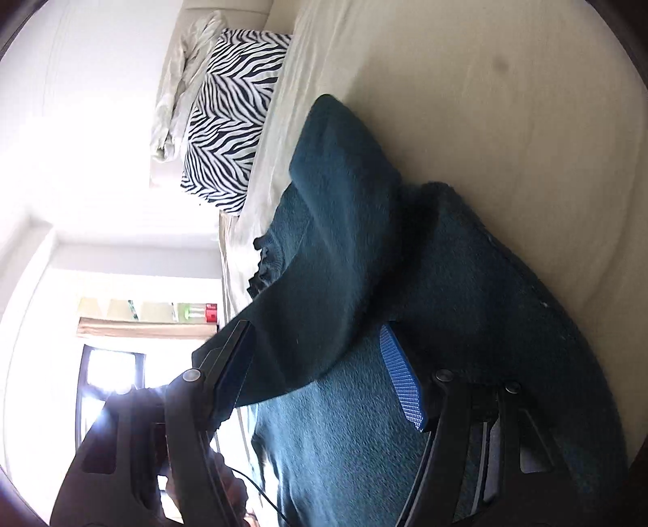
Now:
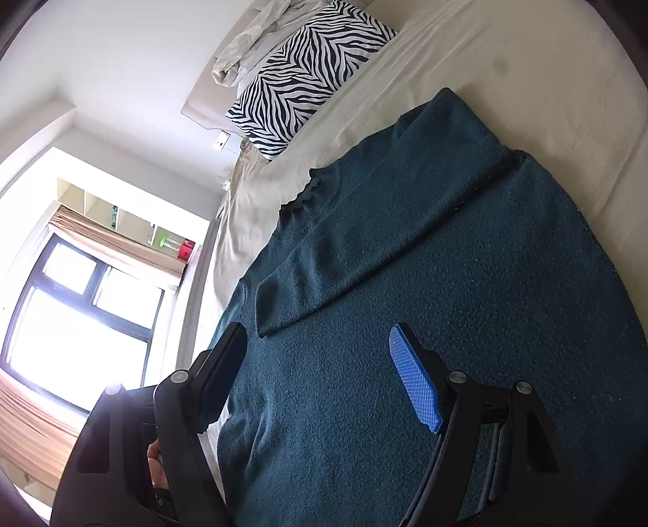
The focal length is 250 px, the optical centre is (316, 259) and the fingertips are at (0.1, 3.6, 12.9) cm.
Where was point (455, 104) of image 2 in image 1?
[331, 116]
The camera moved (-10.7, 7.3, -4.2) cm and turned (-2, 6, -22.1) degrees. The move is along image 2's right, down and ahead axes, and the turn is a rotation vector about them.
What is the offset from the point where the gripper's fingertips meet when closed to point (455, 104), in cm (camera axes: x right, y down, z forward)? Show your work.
In image 1: (331, 116)
Lens distortion: too large to triangulate
Estimated depth ≈ 20.3 cm
Right of the camera ≈ 15.2 cm
Down from the camera ≈ -16.9 cm
Offset = (right, down, depth) - fingertips = (15.2, -16.9, 20.3) - (0.1, 3.6, 12.9) = (15.1, -20.5, 7.4) cm
Between the fingers? no
